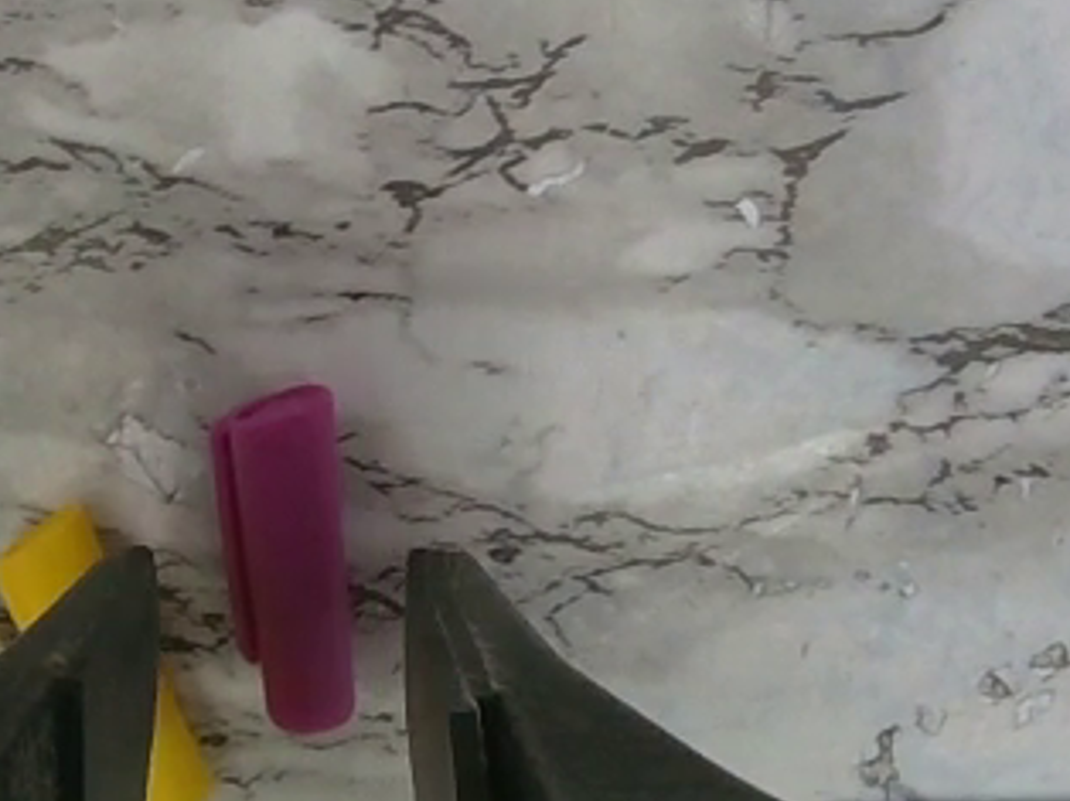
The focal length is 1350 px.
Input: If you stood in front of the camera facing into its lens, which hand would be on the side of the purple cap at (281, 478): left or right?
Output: right
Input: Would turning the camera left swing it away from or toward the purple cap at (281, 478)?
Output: toward
